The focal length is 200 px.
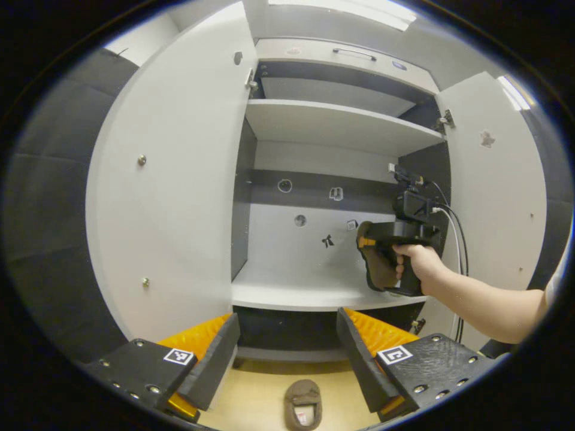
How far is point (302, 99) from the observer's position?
54.7 centimetres

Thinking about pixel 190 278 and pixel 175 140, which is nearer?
pixel 175 140

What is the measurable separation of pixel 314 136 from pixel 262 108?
0.193 meters

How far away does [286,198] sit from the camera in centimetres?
56.9

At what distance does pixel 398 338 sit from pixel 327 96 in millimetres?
696

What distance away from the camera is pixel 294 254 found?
582 millimetres

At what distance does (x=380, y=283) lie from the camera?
0.311 m

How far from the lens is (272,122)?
1.417 ft

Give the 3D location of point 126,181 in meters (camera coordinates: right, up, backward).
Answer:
(-0.106, 0.026, -0.090)

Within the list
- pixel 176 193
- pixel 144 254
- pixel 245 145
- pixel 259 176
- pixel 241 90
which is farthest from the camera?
pixel 259 176

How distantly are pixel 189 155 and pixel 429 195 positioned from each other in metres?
0.530

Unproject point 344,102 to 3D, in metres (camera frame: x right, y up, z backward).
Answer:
(0.199, 0.448, -0.531)

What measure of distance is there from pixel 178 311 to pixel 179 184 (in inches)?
5.94

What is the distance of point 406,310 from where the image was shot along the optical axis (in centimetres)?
39.4

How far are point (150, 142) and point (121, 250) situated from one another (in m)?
0.091

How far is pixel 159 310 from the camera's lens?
12.2cm

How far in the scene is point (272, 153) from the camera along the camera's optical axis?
0.560m

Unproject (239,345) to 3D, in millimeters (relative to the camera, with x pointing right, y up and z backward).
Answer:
(-121, -382, -371)

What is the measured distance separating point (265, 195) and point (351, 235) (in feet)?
0.992

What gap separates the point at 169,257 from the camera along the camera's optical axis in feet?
0.487

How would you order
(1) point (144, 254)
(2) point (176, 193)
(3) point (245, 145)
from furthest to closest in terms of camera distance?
(3) point (245, 145) > (2) point (176, 193) > (1) point (144, 254)

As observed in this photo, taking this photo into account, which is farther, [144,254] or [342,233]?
[342,233]

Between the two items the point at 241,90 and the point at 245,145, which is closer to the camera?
the point at 241,90
